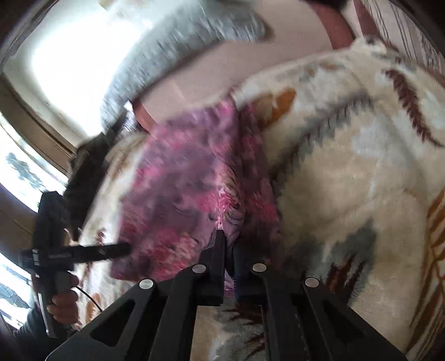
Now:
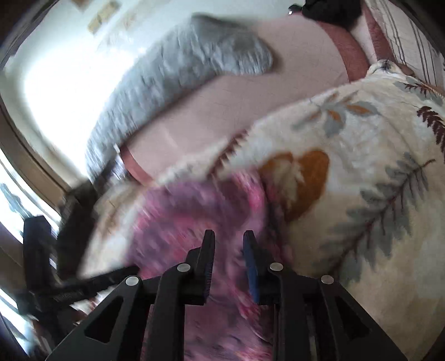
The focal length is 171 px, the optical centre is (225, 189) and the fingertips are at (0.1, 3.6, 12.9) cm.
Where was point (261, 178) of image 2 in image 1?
[247, 110]
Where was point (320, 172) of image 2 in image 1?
[289, 100]
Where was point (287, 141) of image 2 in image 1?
[270, 86]
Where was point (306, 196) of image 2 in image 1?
[277, 113]
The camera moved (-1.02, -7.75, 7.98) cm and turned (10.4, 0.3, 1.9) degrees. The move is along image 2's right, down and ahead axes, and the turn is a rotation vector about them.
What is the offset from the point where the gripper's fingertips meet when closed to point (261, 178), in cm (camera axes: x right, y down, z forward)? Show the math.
In image 1: (247, 110)
Lens distortion: too large to triangulate
Estimated depth ≈ 18.0 cm
Right of the camera = (x − centre x) × depth ÷ focal length = (261 − 225) × 18.0 ÷ 171 = 3.8 cm
Down from the camera = (y − centre y) × depth ÷ focal length = (178 − 189) × 18.0 ÷ 171 = -1.2 cm
Offset = (right, down, depth) − fingertips = (3.8, -1.2, 18.0) − (0.1, 3.6, 12.9) = (3.7, -4.8, 5.1) cm
Between the fingers? no
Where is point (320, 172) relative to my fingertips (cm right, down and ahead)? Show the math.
In image 1: (289, 100)
Lens distortion: significant, but it mostly cancels in the depth
With the camera's turn undone = (289, 100) rotated by (-10.4, -0.3, -1.9) degrees = (281, 135)
Shift in x = 281 − 320 = -39 px
Pixels from centre = 281 − 225 = 56 px
Depth = (focal length × move right − pixels from centre × move ahead) ÷ shift = (171 × (-1.02) − 56 × 7.98) ÷ (-39) = (-174.42 − 446.88) ÷ (-39) = -621.3 ÷ (-39) = 15.9 cm
Right of the camera ≈ 10.0 cm
Down from the camera ≈ -1.9 cm
Offset = (right, down, depth) − fingertips = (10.0, -1.9, 15.9) − (0.1, 3.6, 12.9) = (9.9, -5.5, 3.0) cm
Between the fingers? no
